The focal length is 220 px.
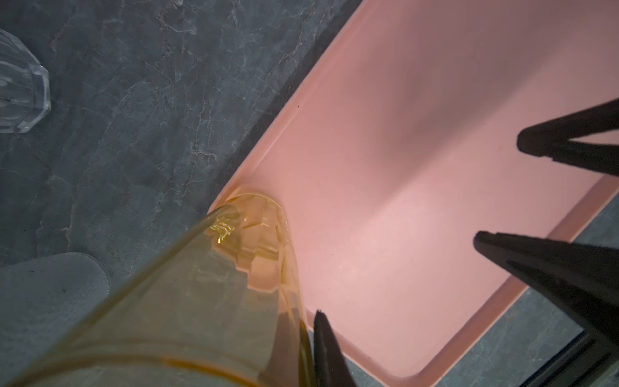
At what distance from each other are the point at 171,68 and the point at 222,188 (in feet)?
0.307

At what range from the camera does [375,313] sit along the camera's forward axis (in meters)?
0.214

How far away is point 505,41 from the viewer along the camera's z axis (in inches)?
7.29

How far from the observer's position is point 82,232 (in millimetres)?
180

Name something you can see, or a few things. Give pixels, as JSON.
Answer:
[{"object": "clear faceted glass", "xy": [17, 82]}]

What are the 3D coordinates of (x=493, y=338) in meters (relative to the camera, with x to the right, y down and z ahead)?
(0.195, 0.144, 0.234)

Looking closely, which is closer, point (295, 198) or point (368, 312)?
point (295, 198)

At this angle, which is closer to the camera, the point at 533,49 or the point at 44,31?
the point at 44,31

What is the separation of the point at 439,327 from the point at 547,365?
144mm

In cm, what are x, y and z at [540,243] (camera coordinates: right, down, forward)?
(9.9, 2.0, 9.6)

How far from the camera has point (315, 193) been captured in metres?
0.191

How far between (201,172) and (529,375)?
1.308 ft

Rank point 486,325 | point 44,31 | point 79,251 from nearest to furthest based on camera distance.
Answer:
1. point 44,31
2. point 79,251
3. point 486,325

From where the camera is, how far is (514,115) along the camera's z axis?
0.643 feet

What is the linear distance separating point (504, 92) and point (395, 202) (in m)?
0.126

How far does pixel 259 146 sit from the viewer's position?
0.574 ft

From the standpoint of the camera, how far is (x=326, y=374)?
0.061 meters

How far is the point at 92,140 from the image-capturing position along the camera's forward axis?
171mm
